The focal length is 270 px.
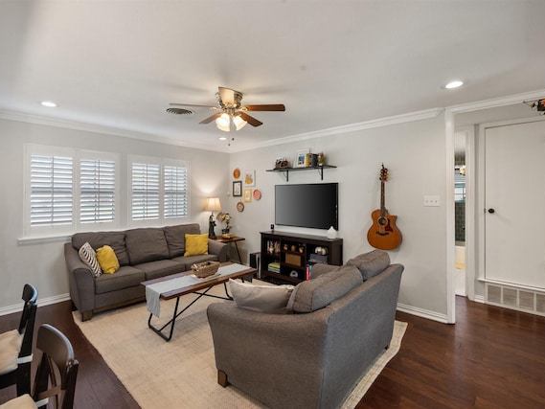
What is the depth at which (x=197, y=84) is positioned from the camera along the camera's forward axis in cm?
252

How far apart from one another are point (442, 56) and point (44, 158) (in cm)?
462

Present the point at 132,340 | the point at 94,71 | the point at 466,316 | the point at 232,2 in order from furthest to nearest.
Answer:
the point at 466,316 > the point at 132,340 > the point at 94,71 > the point at 232,2

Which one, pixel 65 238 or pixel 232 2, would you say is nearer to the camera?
pixel 232 2

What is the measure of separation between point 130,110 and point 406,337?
4055 millimetres

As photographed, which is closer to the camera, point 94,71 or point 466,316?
point 94,71

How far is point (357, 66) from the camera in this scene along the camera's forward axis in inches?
86.9

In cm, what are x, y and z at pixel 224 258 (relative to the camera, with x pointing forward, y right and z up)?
(462, -82, -91)

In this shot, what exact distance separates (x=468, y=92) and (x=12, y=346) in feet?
13.6

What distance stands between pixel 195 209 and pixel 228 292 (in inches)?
79.3

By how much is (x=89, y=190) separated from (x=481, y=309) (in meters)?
5.66

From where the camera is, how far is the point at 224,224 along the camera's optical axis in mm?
5757

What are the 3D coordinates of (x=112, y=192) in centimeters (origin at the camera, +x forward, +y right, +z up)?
(420, -250, 19)

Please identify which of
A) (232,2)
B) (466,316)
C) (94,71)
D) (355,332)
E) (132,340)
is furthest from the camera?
(466,316)

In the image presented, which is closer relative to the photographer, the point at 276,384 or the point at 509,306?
the point at 276,384

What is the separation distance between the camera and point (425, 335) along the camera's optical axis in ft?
9.52

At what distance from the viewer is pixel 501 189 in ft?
12.2

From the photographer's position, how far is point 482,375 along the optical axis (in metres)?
2.24

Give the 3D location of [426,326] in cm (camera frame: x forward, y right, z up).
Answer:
(313, 176, -139)

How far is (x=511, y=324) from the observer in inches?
125

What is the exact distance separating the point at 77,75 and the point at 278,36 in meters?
1.82

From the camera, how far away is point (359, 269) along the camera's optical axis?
219 centimetres

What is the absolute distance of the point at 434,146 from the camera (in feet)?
10.8
